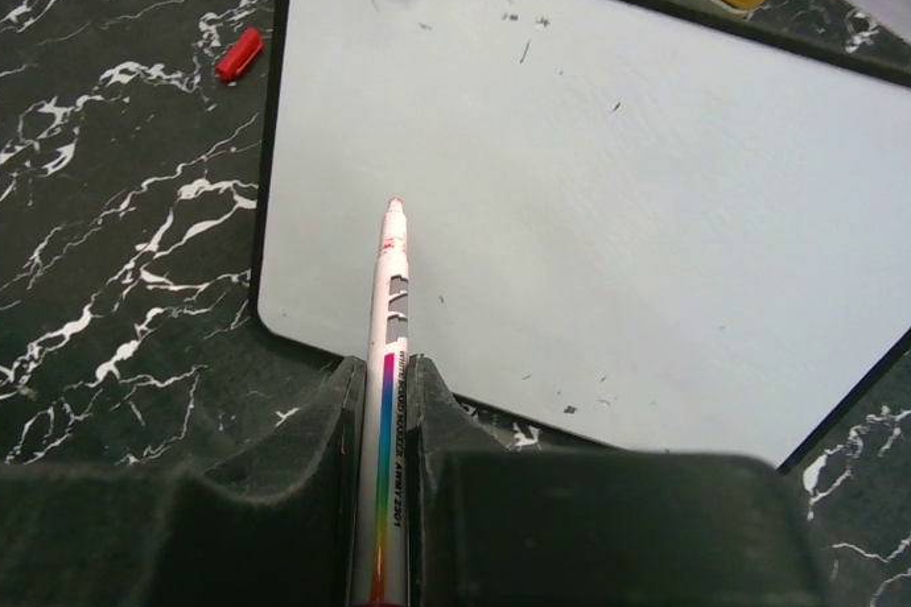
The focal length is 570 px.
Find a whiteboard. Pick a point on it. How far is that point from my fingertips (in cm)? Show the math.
Where the fingertips would meet: at (386, 371), depth ≈ 14.9 cm
Whiteboard: at (689, 197), depth ≈ 23.8 cm
Ahead = object depth - fingertip depth = 23.8 - 14.9 = 8.9 cm
Right of the fingertips ≈ 12.2 cm
Down from the fingertips ≈ -6.2 cm
Distance = √(ahead² + right² + down²) = √(8.9² + 12.2² + (-6.2)²) = 16.3 cm
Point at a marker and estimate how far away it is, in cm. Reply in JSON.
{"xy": [379, 583], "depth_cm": 9.5}
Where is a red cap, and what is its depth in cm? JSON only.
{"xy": [246, 46], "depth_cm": 39.9}
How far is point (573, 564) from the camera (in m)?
0.03
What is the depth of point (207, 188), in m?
0.37
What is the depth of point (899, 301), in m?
0.24
